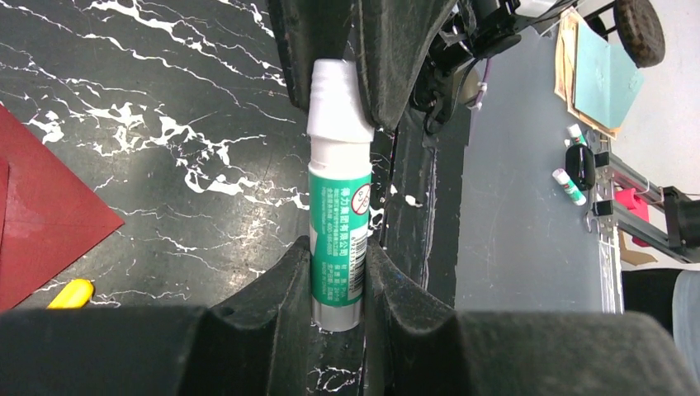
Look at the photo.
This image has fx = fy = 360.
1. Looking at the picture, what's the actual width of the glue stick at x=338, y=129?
0.7 in.
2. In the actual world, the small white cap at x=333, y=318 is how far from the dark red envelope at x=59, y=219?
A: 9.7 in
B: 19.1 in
A: 9.7 in
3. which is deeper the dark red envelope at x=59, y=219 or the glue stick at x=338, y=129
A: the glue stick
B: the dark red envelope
B: the dark red envelope
